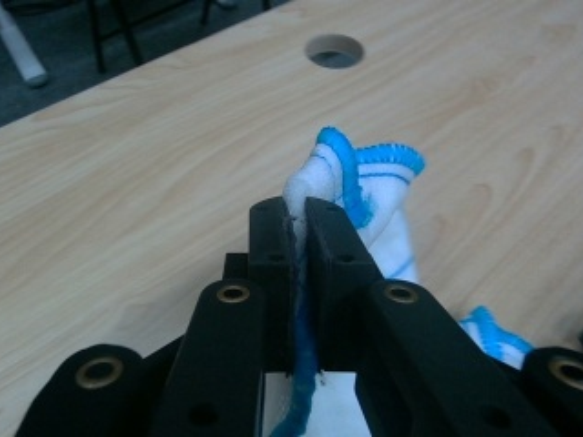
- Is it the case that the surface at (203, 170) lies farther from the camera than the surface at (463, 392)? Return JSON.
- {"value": true}
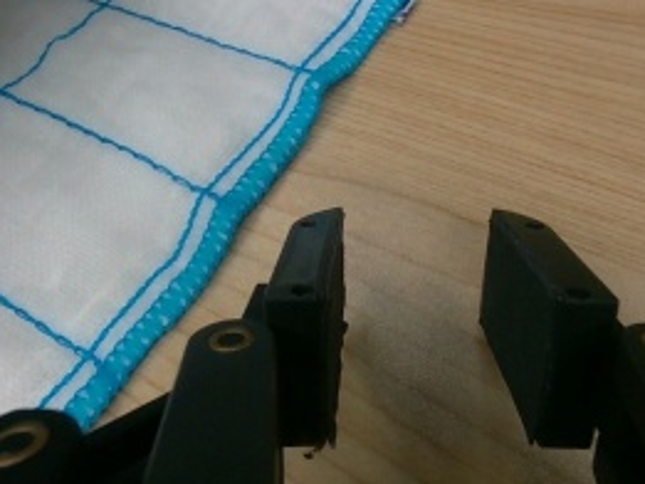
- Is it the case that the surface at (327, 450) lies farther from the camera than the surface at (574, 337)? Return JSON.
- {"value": true}
